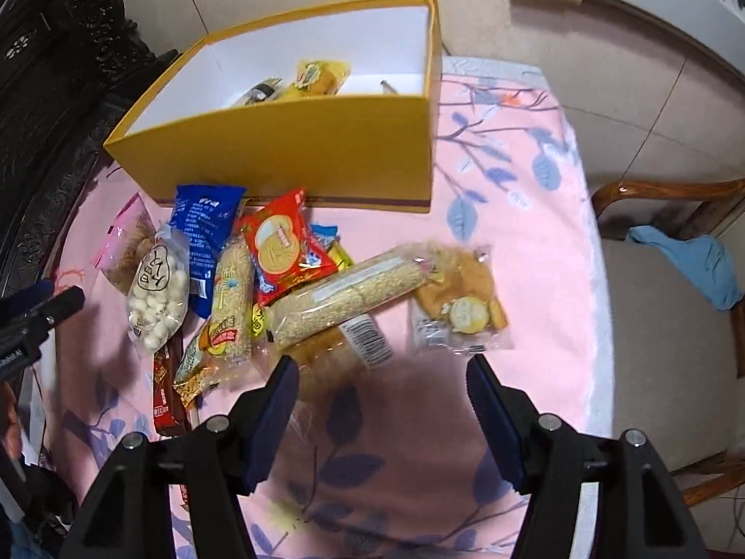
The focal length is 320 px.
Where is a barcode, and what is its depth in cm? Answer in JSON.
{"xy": [366, 339], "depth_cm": 18.7}
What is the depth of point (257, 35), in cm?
29.7
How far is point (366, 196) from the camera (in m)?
0.251
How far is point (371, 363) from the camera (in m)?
0.181
